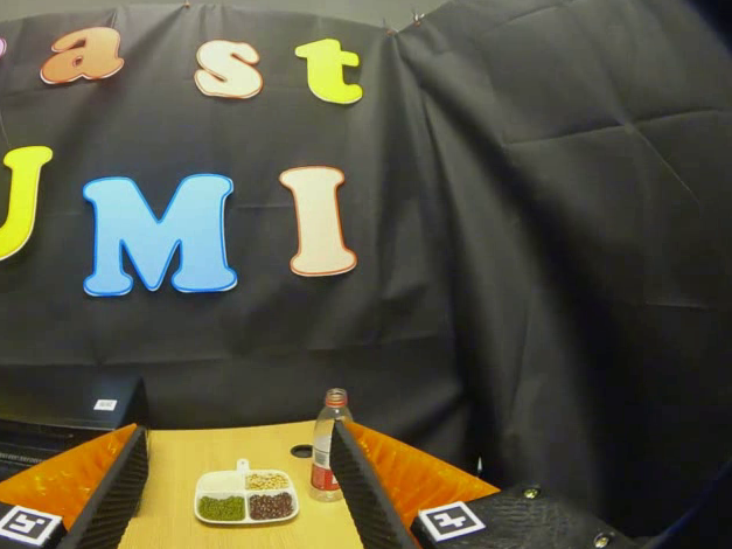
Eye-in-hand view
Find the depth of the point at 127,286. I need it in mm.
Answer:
Around 650 millimetres.
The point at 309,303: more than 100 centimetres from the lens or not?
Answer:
No.
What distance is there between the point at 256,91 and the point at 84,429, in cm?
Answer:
Around 91.3 centimetres.
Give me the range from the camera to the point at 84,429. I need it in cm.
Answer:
Around 31.9 centimetres.
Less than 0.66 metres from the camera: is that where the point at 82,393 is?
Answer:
Yes.
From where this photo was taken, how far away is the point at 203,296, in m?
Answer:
Around 0.724 metres.
